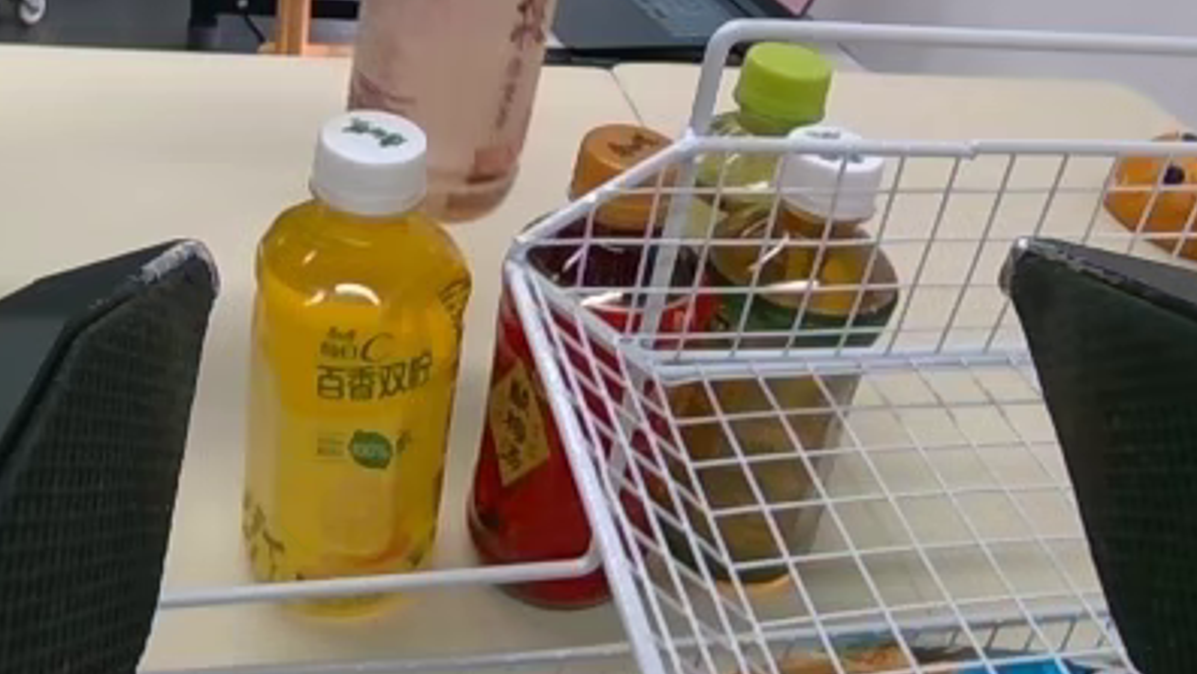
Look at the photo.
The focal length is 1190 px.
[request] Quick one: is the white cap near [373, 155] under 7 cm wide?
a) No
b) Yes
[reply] b) Yes
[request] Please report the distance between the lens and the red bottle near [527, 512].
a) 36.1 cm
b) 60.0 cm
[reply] a) 36.1 cm
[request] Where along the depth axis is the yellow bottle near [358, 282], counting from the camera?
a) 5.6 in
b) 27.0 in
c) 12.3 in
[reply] c) 12.3 in
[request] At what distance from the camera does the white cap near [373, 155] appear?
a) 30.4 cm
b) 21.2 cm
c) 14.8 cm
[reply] a) 30.4 cm
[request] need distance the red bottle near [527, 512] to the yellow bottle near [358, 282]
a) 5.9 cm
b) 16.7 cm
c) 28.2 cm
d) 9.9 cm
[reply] d) 9.9 cm
